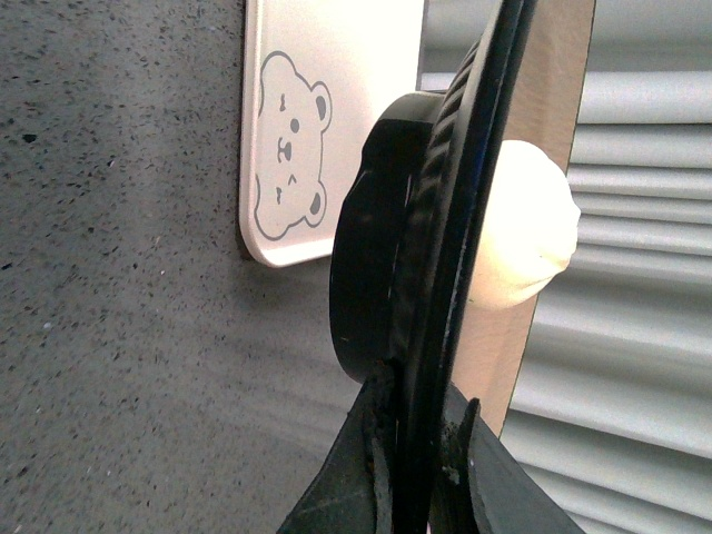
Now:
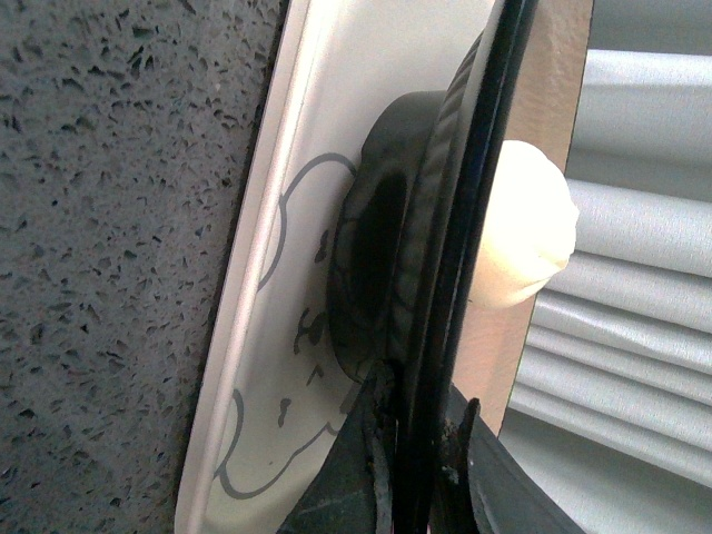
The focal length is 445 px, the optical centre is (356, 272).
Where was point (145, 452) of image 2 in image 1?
[221, 193]
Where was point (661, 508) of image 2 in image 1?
[549, 296]
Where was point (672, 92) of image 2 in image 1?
out of view
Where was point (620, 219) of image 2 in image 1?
hidden
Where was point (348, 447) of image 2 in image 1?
on the gripper
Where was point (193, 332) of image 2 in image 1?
[231, 138]
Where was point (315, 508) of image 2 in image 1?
on the gripper
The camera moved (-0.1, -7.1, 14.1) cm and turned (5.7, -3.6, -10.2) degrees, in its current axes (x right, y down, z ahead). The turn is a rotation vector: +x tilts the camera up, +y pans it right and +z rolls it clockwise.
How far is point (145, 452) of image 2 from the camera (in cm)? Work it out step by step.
In image 1: (221, 193)
Lens distortion: small
With the camera's turn undone = (221, 193) rotated by (-5.7, 3.6, 10.2) degrees = (264, 219)
Shift in y = 219 - 452 = -233 px
Pixels from centre = 219 - 272 = -53 px
Depth = (focal length * move down - pixels from centre * move ahead) / shift = (445 * (-7.1) - (-53) * 14.1) / (-233) = (-3159.5 - (-747.3)) / (-233) = -2412.2 / (-233) = 10.4 cm
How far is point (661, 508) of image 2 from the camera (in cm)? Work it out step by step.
In image 1: (549, 296)
Lens distortion: small
With the camera's turn undone = (549, 296) rotated by (-5.7, 3.6, 10.2) degrees = (574, 380)
Shift in y = 380 - 508 = -128 px
Pixels from centre = 380 - 272 = 108 px
Depth = (focal length * move down - pixels from centre * move ahead) / shift = (445 * (-7.1) - 108 * 14.1) / (-128) = (-3159.5 - 1522.8) / (-128) = -4682.3 / (-128) = 36.6 cm
